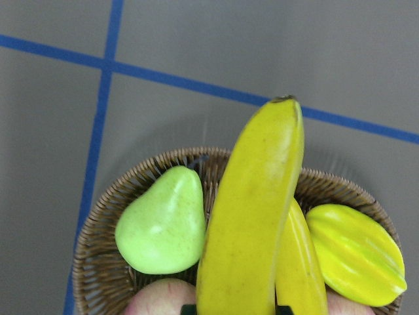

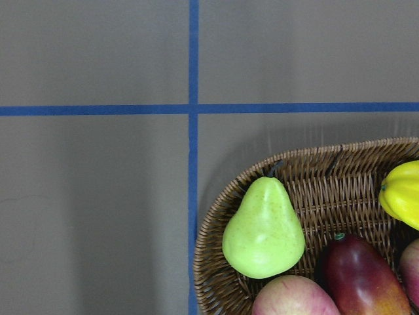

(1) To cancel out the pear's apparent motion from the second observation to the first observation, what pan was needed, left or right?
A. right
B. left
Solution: B
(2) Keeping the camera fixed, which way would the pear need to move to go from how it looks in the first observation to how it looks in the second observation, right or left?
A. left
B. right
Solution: B
